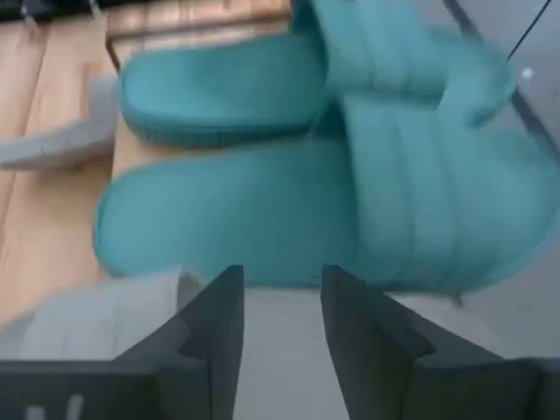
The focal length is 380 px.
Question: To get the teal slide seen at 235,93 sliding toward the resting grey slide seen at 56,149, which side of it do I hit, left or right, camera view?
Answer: right

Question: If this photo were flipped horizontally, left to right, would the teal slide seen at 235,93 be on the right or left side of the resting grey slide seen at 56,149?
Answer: left

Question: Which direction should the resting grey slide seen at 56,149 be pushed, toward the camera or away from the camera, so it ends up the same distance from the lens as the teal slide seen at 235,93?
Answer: toward the camera

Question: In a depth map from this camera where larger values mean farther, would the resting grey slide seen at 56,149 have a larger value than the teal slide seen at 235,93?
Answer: yes

